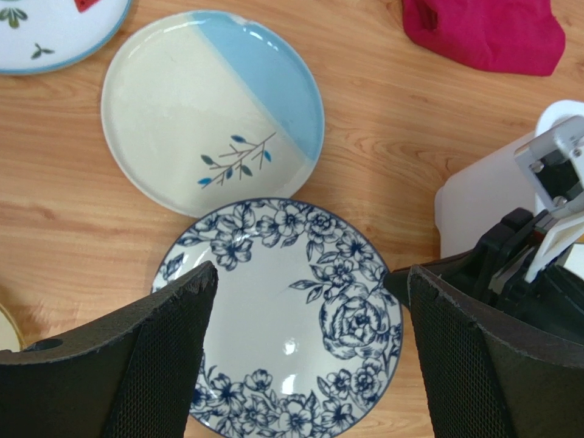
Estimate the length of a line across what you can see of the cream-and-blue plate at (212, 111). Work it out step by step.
True size: about 20.8 cm
Edge pixels: (104, 134), (317, 87)
Size in the image = sqrt((317 - 104)^2 + (134 - 87)^2) = 218 px
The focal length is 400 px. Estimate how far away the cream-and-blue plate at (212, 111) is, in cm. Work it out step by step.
Depth = focal length * true size / size in the image = 400 * 20.8 / 218 = 38.2 cm
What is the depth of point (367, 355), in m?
0.336
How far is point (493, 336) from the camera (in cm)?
8.1
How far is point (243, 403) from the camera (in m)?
0.332
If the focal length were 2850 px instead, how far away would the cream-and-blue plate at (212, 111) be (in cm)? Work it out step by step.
Depth = focal length * true size / size in the image = 2850 * 20.8 / 218 = 271.9 cm
